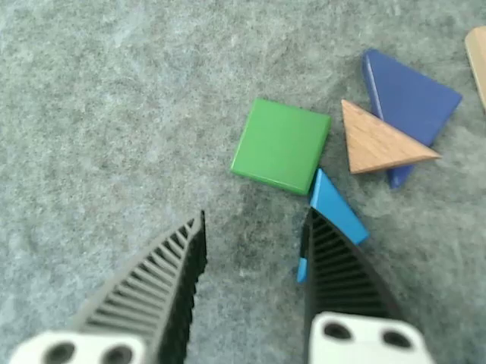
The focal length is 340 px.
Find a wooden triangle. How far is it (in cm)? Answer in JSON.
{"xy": [378, 147], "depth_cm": 12.7}
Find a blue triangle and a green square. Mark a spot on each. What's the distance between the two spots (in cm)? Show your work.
Blue triangle: pixel (418, 105), depth ≈ 13.5 cm
Green square: pixel (279, 151), depth ≈ 13.6 cm
Difference in the image plane ≈ 5.7 cm
Depth difference = 13.6 − 13.5 = 0.1 cm
Straight-line distance = √(difference in the image plane² + depth difference²) = √(5.7² + 0.1²) = 5.7 cm
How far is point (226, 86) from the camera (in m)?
0.15
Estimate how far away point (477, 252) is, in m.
0.13
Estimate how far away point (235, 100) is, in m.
0.15
